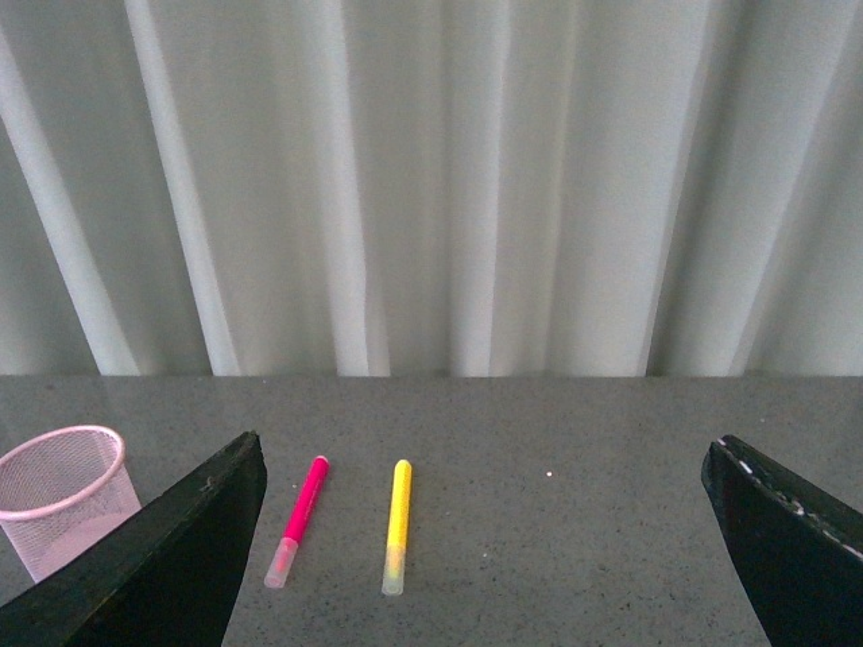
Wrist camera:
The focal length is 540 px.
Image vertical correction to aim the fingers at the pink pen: Down
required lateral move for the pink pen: Left
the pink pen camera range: 43.5 cm
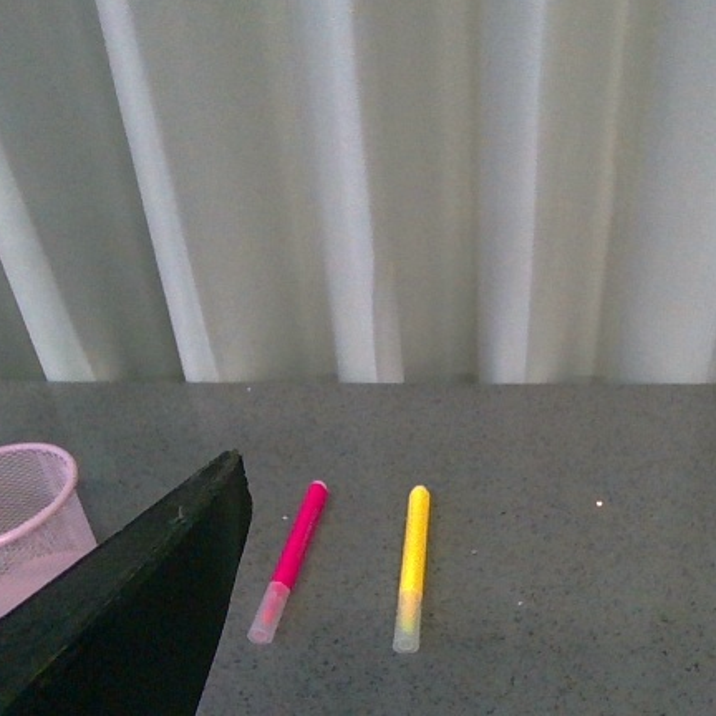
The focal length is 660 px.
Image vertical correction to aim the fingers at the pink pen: Down
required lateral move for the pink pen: Left
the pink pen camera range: 43.3 cm
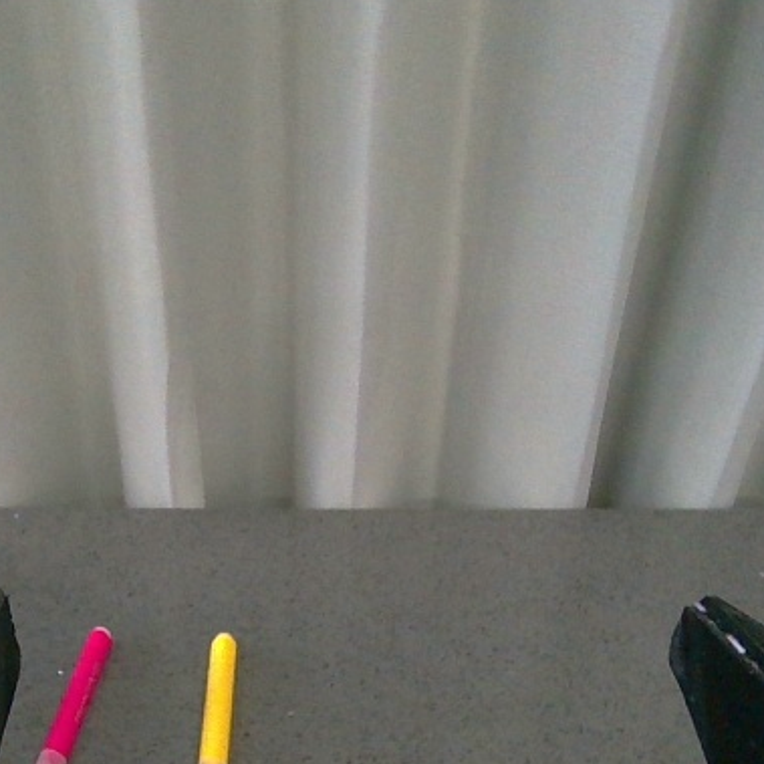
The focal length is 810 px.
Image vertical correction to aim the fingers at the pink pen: Down
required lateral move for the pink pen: Left
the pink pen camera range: 43.3 cm
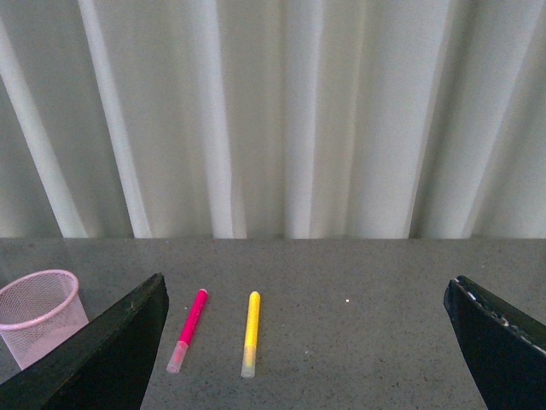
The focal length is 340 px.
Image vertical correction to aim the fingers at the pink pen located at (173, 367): Down
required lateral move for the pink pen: Left
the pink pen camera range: 40.3 cm
